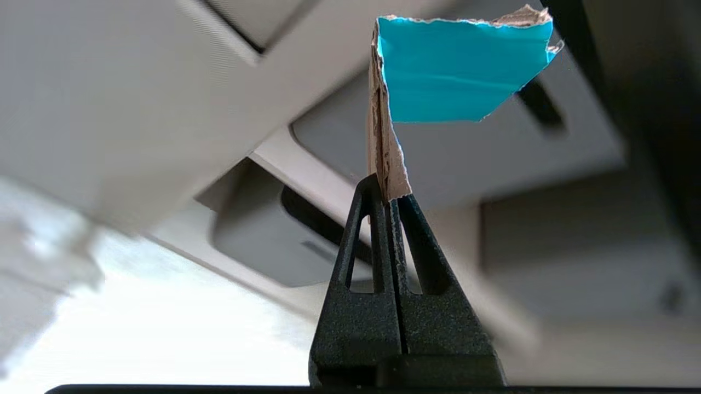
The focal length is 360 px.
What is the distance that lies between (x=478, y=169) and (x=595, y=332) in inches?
20.92

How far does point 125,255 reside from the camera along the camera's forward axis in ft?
2.253

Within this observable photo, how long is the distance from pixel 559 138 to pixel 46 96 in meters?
0.509

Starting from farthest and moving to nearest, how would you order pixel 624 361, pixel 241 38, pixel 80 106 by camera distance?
pixel 624 361 > pixel 80 106 > pixel 241 38

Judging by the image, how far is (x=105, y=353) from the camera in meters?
0.630

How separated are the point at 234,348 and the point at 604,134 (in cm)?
76.9

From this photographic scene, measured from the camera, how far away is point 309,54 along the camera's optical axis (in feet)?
0.837

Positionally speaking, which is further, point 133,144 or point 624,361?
point 624,361

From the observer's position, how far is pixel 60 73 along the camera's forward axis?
0.326 meters

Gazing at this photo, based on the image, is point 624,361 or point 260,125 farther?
point 624,361

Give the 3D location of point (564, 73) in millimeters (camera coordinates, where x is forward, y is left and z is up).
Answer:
(287, -176, 105)

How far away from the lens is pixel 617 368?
63.3cm

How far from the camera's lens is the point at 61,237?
0.634 metres

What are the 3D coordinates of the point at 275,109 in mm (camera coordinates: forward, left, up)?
(305, 63, 80)

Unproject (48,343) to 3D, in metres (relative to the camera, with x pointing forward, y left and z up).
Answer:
(0.590, 0.503, -0.237)

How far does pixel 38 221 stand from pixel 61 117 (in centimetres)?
35.1

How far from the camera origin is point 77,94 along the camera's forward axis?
0.345 metres

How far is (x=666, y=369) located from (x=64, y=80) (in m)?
0.924

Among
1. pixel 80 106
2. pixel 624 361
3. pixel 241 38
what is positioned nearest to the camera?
pixel 241 38

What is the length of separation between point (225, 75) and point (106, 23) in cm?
9.6

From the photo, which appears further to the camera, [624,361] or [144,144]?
[624,361]

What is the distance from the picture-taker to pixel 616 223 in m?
0.528

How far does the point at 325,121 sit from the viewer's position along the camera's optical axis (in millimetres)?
392
